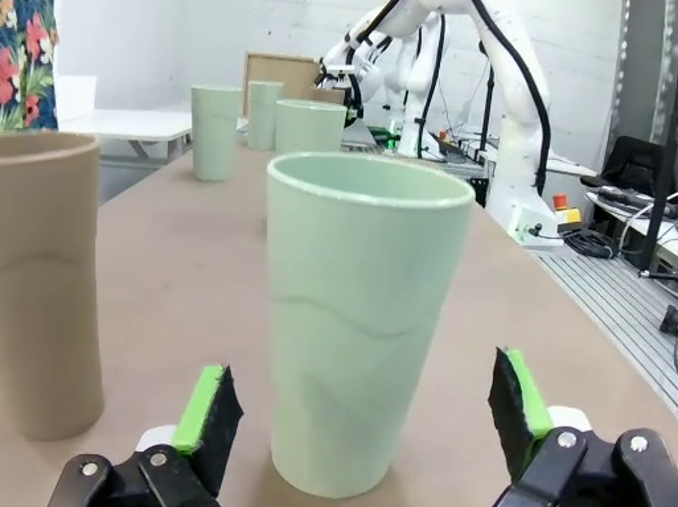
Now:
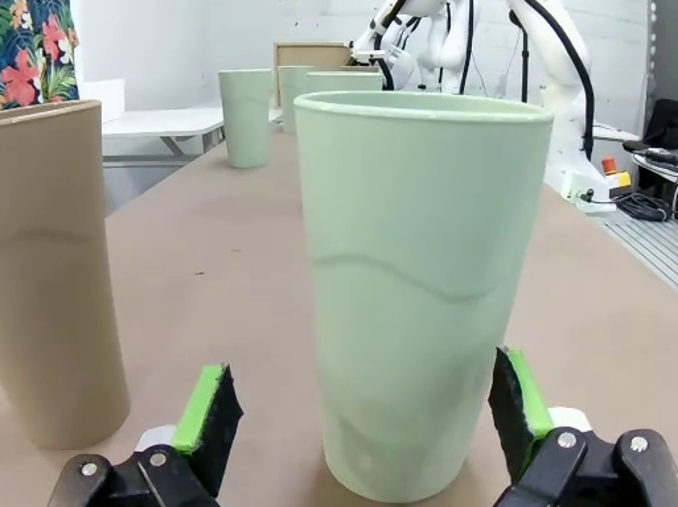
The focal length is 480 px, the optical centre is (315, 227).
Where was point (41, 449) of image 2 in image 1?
[28, 440]
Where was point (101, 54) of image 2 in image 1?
[75, 48]
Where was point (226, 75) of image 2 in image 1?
[198, 91]
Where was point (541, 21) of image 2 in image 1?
[508, 58]
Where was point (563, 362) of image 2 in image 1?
[487, 389]
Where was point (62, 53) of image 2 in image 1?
[43, 52]
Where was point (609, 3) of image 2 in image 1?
[581, 38]
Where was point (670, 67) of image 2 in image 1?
[635, 106]
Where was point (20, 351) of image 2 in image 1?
[16, 354]
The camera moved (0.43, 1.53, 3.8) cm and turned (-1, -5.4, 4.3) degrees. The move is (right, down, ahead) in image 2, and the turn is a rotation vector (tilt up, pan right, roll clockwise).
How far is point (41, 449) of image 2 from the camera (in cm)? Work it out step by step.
Same point in image 1: (28, 440)
Lens distortion: too large to triangulate
Depth by eye ~ 20.1 cm
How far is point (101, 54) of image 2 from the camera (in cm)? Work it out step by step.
Same point in image 1: (75, 48)
Lens distortion: too large to triangulate
Depth by eye ~ 201.6 cm
